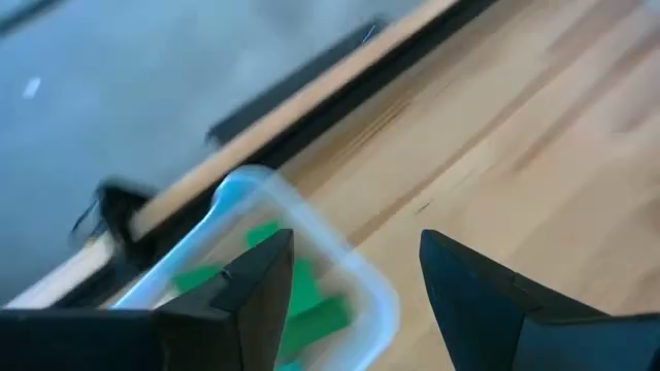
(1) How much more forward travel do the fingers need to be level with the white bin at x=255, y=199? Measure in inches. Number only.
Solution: 6.7
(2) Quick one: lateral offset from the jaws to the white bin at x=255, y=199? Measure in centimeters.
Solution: 7.7 left
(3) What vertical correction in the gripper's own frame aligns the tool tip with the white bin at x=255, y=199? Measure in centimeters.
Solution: 5.1 down
